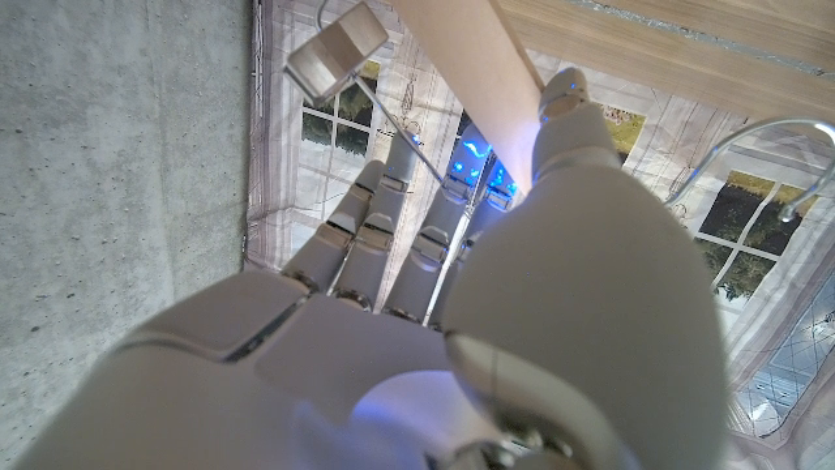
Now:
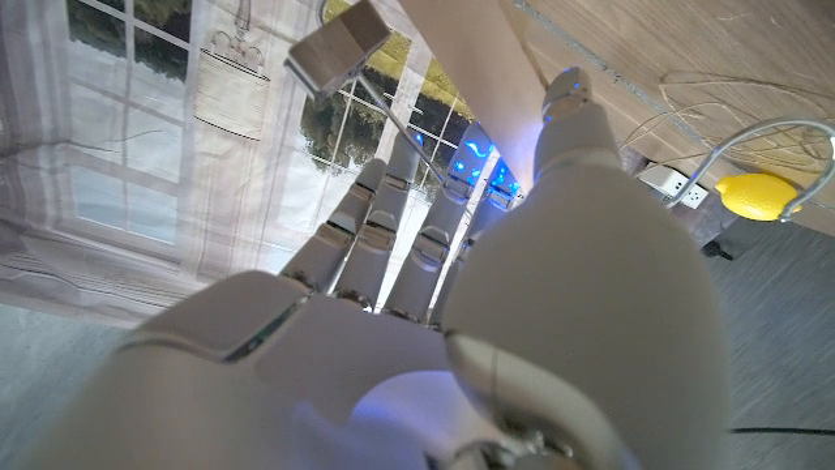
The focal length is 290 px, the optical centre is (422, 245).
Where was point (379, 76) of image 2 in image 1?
hidden
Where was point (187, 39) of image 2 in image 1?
[369, 125]
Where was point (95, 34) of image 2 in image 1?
[315, 133]
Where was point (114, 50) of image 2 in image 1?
[324, 141]
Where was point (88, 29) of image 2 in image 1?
[312, 130]
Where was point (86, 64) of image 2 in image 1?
[308, 153]
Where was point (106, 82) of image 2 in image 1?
[317, 164]
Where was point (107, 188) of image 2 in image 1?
[310, 237]
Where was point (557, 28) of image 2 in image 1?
[745, 45]
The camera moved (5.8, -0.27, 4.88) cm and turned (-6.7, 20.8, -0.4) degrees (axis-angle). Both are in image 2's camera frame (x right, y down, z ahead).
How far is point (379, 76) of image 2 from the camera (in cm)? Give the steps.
Same point in image 1: hidden, so can't triangulate
Depth by eye ≈ 55.1 cm
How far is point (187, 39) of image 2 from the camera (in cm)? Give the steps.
Same point in image 1: (369, 125)
Lens distortion: small, but non-square pixels can throw off triangulation
Depth by eye ≈ 48.9 cm
